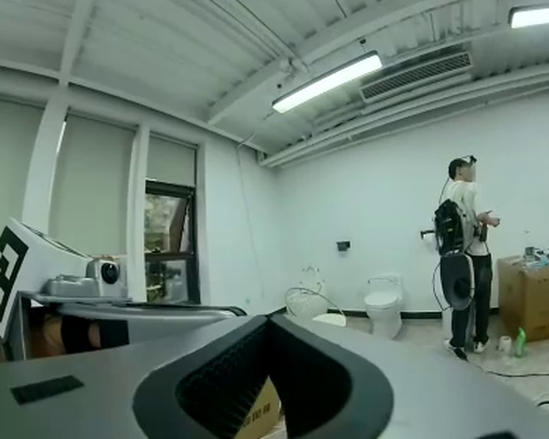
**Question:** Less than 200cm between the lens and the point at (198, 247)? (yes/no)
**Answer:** No.

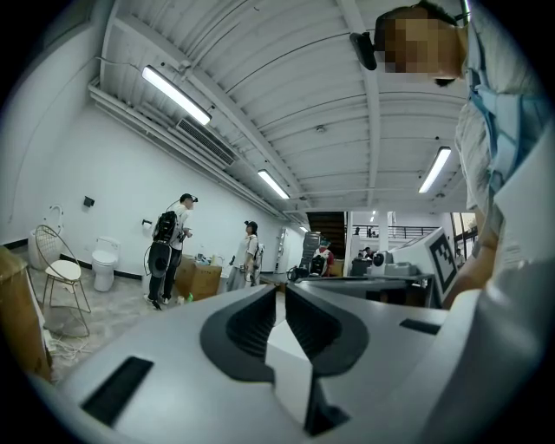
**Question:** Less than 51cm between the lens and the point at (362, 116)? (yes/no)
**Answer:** No.

